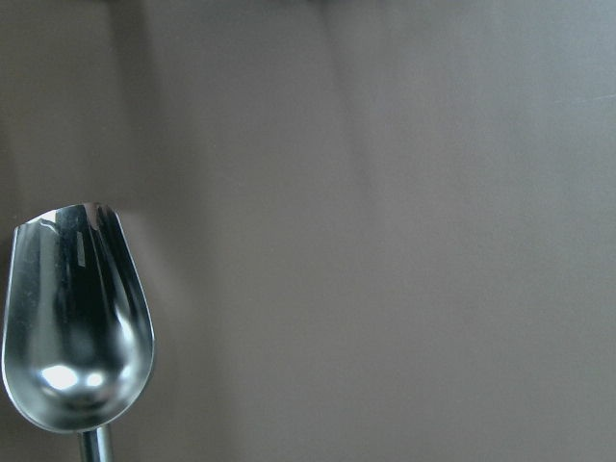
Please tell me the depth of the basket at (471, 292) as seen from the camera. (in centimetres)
I can't find the basket in this picture.
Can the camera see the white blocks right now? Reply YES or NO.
NO
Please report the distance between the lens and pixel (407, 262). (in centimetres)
33.4 centimetres
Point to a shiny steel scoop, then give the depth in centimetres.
(77, 338), 29.9 centimetres
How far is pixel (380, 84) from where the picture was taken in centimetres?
33.0 centimetres
